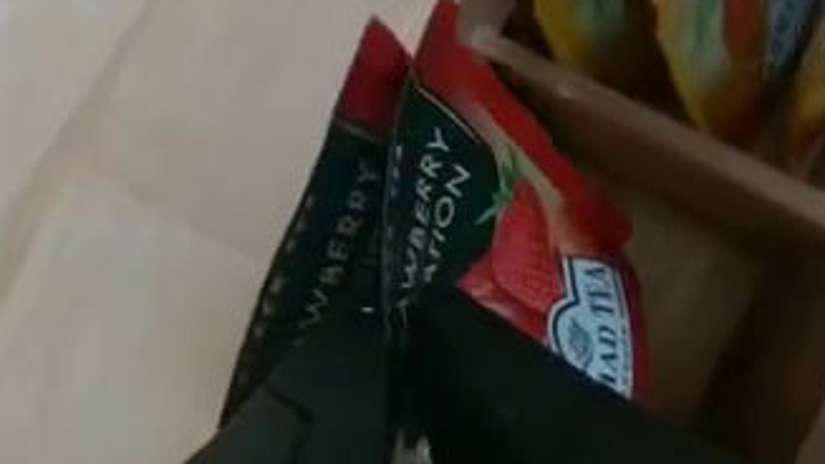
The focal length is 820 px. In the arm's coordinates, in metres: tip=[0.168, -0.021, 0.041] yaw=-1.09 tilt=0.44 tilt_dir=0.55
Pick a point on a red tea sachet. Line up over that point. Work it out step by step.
Red tea sachet: pixel (528, 248)
Where the gripper would land: (379, 287)
Gap right in the picture ≈ 0.019 m
Gap up in the picture ≈ 0.008 m
Picture right, in the arm's axes = (cos(yaw), sin(yaw)) = (cos(-1.09), sin(-1.09)) = (0.462, -0.887)
Picture up, in the arm's axes = (-sin(yaw), cos(yaw)) = (0.887, 0.462)
Move = gap right · picture right + gap up · picture up = 0.019 · (0.462, -0.887) + 0.008 · (0.887, 0.462) = (0.016, -0.013) m
Target = tip + move = (0.168, -0.021) + (0.016, -0.013) = (0.184, -0.034) m
Length of the move = √(0.016² + (-0.013)²) = 0.021 m
Lined up already (within 0.02 m)? 0.021 ≥ 0.02, so no
